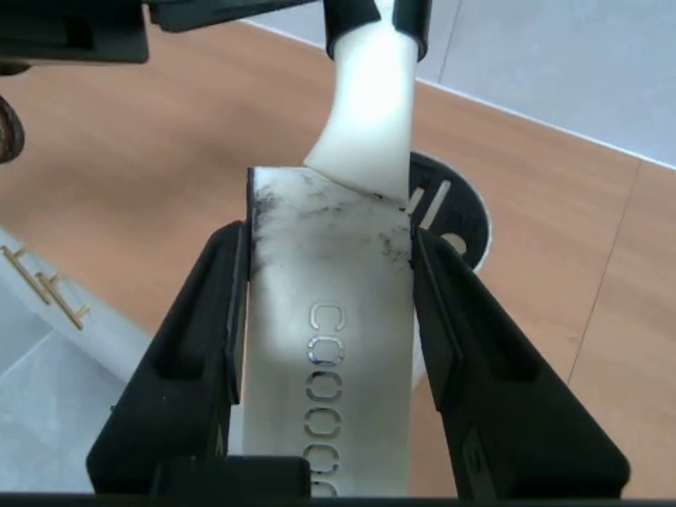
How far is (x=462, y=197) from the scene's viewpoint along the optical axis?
1.133ft

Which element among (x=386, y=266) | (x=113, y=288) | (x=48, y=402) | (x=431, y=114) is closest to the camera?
(x=386, y=266)

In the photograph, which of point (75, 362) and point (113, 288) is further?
point (75, 362)

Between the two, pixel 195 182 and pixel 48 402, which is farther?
pixel 48 402

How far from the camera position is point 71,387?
1242 millimetres

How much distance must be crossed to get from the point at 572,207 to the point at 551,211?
33mm

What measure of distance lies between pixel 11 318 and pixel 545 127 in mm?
1272

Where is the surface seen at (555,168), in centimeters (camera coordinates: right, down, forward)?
(30.6, -12.1, 67.9)

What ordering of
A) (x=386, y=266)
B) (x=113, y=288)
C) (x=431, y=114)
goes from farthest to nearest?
(x=431, y=114) → (x=113, y=288) → (x=386, y=266)

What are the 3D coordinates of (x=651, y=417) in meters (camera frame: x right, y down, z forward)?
(0.294, 0.155, 0.460)

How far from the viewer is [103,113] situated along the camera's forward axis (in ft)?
2.387

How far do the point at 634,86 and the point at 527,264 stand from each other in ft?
0.935

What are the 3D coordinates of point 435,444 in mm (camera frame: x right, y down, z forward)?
(85, 168, 412)

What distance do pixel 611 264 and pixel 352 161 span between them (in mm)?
562

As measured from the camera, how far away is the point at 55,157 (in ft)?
2.137

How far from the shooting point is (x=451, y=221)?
33.3 cm

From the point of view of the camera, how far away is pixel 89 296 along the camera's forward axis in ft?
1.689

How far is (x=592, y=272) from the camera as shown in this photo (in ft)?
1.877

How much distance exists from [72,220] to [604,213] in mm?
704

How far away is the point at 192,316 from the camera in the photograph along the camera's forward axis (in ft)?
0.326

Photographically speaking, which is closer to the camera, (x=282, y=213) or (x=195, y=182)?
(x=282, y=213)

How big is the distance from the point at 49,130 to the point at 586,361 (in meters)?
0.806

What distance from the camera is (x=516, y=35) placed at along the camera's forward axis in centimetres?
66.2
